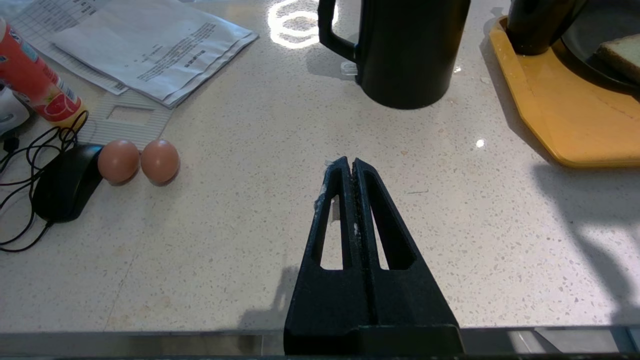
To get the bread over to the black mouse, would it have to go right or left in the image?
left
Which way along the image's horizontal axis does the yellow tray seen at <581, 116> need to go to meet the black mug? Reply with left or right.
left
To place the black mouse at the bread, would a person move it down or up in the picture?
up
